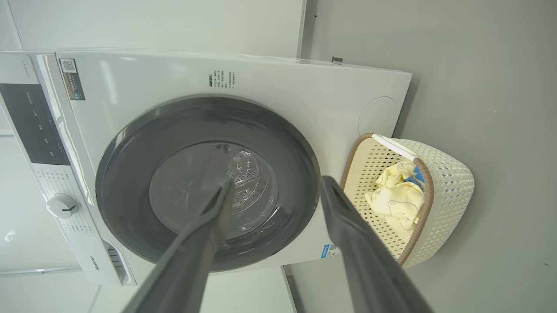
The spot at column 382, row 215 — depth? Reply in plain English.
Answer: It's roughly 0.490 m from the lens.
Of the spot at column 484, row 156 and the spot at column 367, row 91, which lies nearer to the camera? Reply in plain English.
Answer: Pretty sure it's the spot at column 484, row 156.
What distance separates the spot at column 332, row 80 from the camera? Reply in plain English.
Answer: Close to 0.443 m.
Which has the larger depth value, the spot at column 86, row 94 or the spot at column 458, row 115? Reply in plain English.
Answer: The spot at column 458, row 115 is the more distant one.
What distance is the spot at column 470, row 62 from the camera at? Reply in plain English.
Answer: Maybe 0.396 m.
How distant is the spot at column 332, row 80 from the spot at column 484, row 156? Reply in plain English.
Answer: Around 0.310 m.
